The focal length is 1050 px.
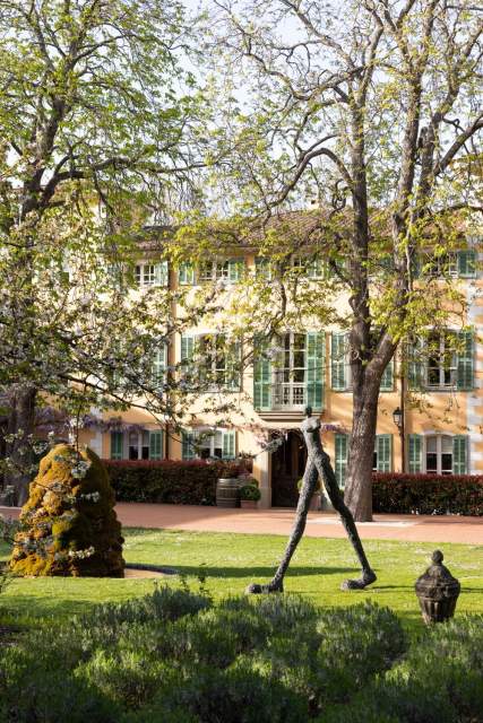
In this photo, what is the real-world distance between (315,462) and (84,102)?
13.7 metres

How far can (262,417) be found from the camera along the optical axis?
3306cm

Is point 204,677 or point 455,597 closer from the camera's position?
point 204,677

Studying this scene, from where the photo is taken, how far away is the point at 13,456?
25.1ft

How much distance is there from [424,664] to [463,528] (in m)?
18.6

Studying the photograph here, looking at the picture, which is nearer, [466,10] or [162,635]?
[162,635]

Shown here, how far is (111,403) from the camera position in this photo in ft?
23.5

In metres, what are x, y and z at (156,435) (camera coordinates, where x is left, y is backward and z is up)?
(2.83, -34.84, -2.47)

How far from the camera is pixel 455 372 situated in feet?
103

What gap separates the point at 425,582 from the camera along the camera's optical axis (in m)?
8.52

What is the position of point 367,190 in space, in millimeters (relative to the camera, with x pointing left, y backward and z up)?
(-2942, -24500, 4016)

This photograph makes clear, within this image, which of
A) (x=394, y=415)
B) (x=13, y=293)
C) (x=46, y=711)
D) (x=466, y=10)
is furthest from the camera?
(x=394, y=415)

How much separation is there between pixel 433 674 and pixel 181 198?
702 inches

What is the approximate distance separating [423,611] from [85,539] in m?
4.74

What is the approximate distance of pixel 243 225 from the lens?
22.0 m

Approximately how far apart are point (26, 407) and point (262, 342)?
786 cm

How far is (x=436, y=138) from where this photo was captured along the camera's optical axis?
22047 millimetres

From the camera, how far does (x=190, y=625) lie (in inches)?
280

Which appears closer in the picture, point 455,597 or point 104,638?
point 104,638

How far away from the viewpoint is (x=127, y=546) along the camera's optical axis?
17688 millimetres

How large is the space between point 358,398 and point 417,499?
7.09 m

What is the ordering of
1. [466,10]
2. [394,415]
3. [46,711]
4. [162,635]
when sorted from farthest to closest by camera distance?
1. [394,415]
2. [466,10]
3. [162,635]
4. [46,711]

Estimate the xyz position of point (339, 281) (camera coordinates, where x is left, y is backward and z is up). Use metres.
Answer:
(-2.23, -23.69, 1.81)
